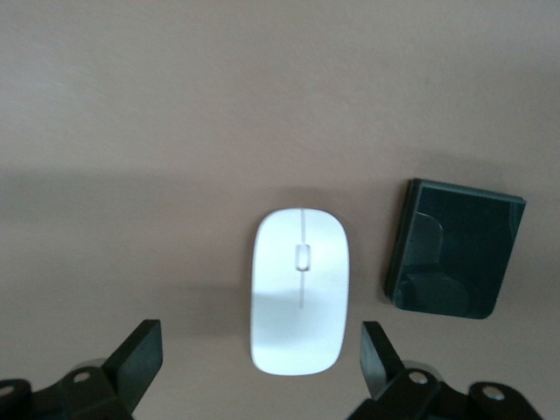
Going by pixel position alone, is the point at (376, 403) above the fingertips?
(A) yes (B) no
B
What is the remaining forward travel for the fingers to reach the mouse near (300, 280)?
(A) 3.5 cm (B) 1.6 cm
A
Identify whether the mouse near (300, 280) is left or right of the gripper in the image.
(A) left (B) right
B
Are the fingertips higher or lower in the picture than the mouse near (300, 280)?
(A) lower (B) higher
A
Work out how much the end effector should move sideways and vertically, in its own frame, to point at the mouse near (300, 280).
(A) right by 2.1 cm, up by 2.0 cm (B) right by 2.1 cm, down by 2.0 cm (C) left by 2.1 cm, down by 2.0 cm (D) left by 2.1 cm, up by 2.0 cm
A
